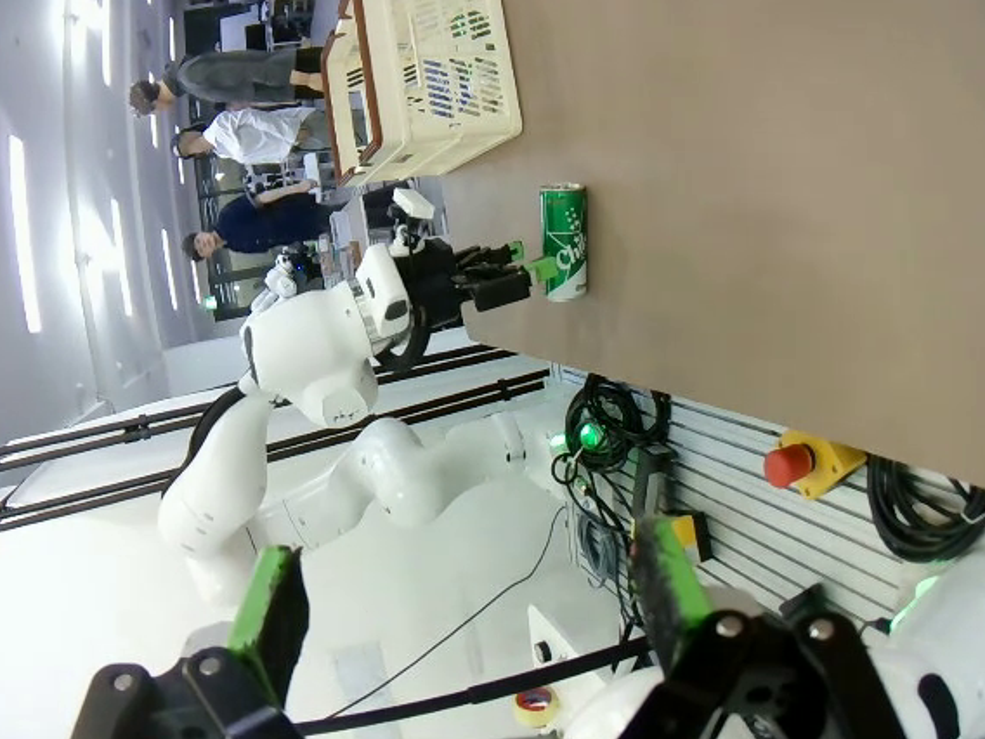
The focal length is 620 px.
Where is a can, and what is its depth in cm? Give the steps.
Position in the image: (564, 243)
Edges: (563, 184), (563, 299)
Size in the image = 299 - 184 = 115 px
Real size ≈ 13.7 cm
Depth = focal length · real size / size in the image = 620 · 13.7 / 115 = 73.9 cm
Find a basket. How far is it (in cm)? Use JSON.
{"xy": [425, 66], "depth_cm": 74.0}
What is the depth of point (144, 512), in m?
1.611
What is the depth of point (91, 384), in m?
3.657
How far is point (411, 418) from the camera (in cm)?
175.2
